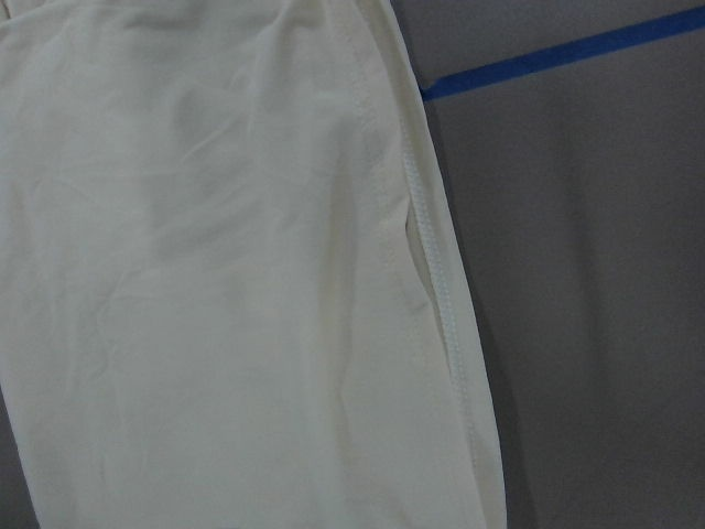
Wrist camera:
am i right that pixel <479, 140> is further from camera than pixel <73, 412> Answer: Nope
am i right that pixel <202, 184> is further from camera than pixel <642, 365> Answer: Yep
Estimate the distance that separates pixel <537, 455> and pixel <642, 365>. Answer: ~7.1 cm
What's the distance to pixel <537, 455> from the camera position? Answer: ~26.8 cm
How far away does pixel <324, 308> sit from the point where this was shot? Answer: ~28.2 cm
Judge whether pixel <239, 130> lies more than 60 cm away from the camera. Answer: Nope
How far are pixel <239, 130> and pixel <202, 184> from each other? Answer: ~3.8 cm
